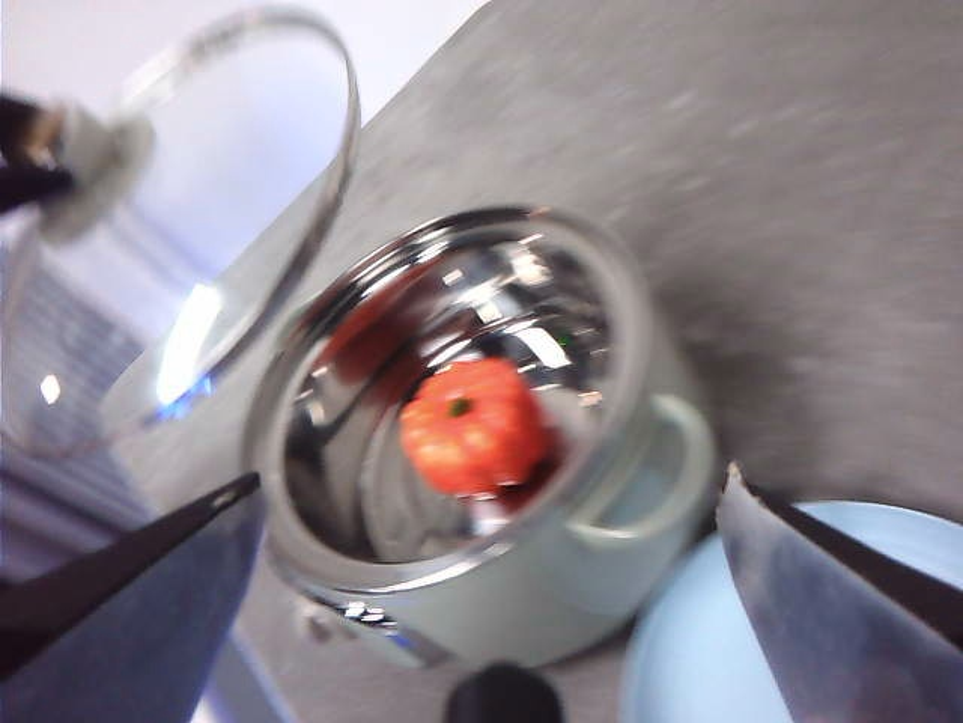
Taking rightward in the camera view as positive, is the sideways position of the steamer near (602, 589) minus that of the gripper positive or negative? positive
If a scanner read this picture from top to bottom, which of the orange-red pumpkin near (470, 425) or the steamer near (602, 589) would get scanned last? the steamer
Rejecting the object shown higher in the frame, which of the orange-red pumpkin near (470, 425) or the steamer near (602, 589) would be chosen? the steamer
